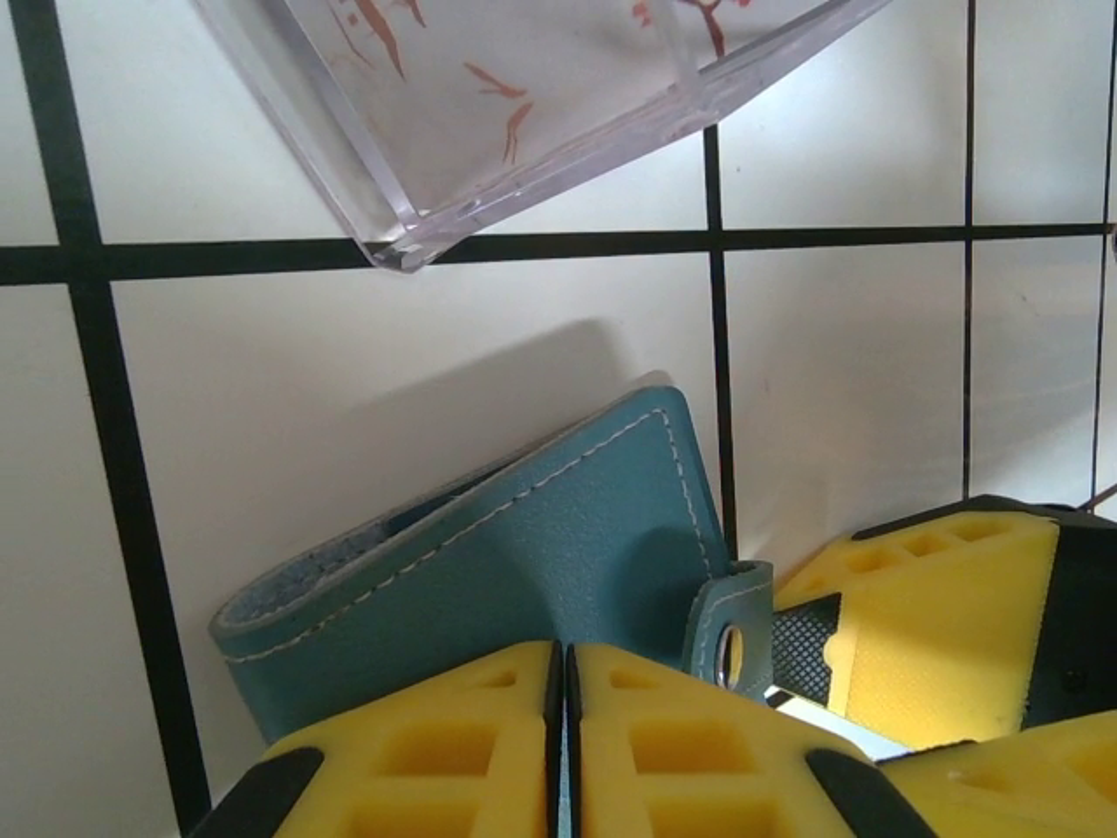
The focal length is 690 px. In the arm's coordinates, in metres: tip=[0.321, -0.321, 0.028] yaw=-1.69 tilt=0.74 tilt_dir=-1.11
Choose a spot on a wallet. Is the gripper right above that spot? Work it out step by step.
Wallet: pixel (583, 540)
Spot straight below the gripper: (491, 631)
Offset right in the image ≈ 0.004 m
Offset up in the image ≈ 0.017 m
Image right, in the arm's axes = (cos(yaw), sin(yaw)) = (cos(-1.69), sin(-1.69)) = (-0.119, -0.993)
Image up, in the arm's axes = (-sin(yaw), cos(yaw)) = (0.993, -0.119)
Move = offset right × image right + offset up × image up = 0.004 × (-0.119, -0.993) + 0.017 × (0.993, -0.119) = (0.016, -0.006) m
New position = tip + move = (0.321, -0.321) + (0.016, -0.006) = (0.337, -0.327) m
Distance to move = √(0.016² + (-0.006)²) = 0.017 m
Lined up (within 0.02 m)? 0.017 < 0.02, so yes
